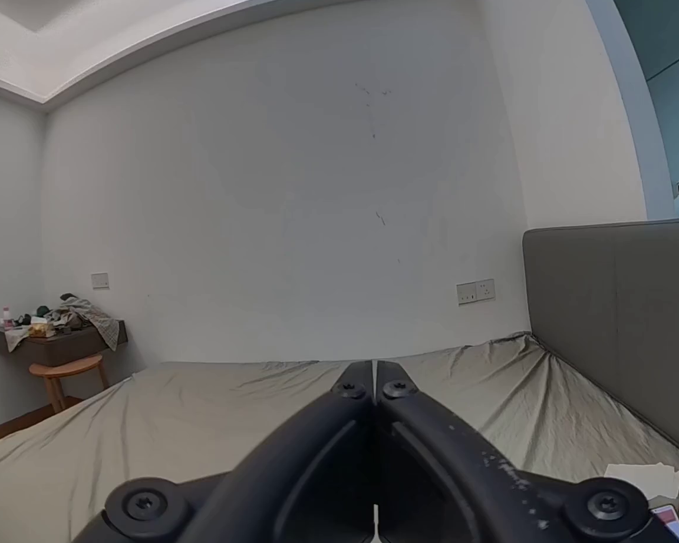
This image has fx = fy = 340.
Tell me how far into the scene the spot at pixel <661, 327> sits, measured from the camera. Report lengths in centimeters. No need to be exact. It's about 48 centimeters away.
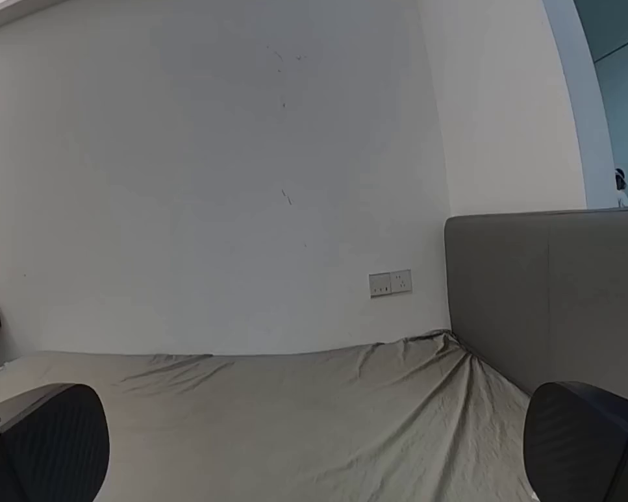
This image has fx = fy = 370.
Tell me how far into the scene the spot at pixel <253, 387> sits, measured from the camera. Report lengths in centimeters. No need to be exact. It's about 120 centimeters away.
